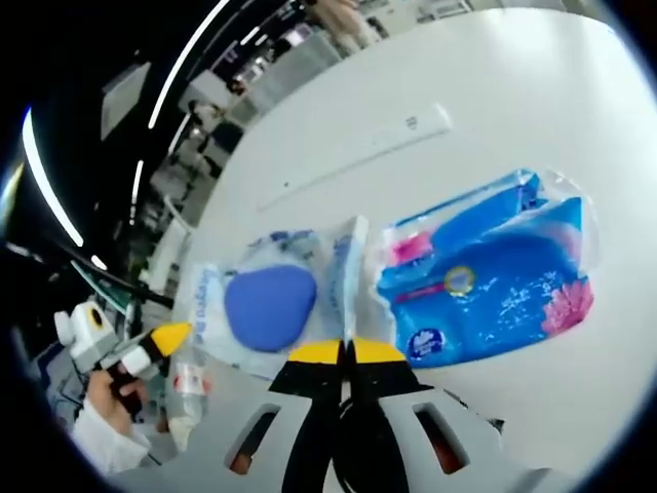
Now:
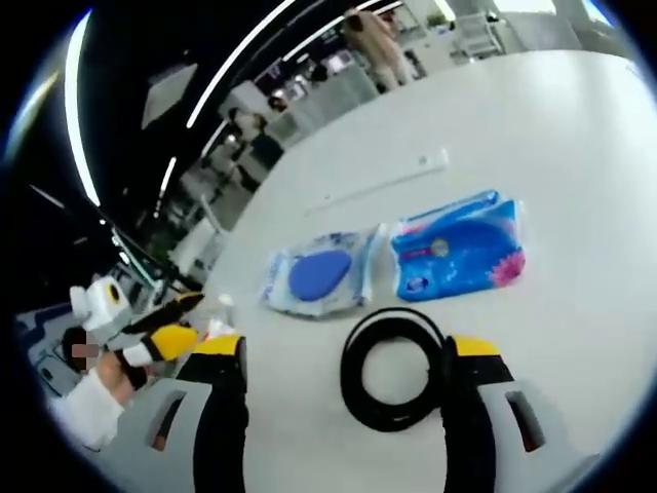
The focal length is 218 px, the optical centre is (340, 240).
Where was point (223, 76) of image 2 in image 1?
[179, 70]
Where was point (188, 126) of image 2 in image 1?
[150, 127]
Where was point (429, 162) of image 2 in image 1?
[421, 124]
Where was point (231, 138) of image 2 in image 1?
[195, 130]
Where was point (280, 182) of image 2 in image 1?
[239, 170]
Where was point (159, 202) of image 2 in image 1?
[133, 209]
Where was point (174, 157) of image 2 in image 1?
[140, 160]
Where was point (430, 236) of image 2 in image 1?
[445, 262]
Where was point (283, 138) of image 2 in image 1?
[245, 121]
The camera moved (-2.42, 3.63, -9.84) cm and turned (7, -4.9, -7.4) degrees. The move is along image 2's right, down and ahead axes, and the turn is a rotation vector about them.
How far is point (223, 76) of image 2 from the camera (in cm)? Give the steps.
Same point in image 1: (179, 70)
Lens distortion: too large to triangulate
Estimated depth ≈ 284.2 cm
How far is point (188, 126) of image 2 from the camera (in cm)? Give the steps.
Same point in image 1: (150, 127)
Lens distortion: too large to triangulate
Estimated depth ≈ 326.2 cm
